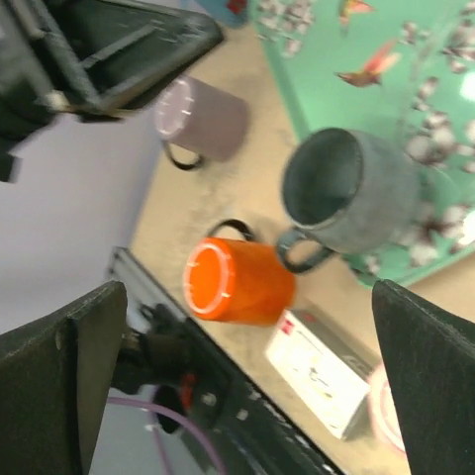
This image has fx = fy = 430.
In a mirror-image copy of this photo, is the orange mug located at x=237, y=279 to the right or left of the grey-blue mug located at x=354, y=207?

right

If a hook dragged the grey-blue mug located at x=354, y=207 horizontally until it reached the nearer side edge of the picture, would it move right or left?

right

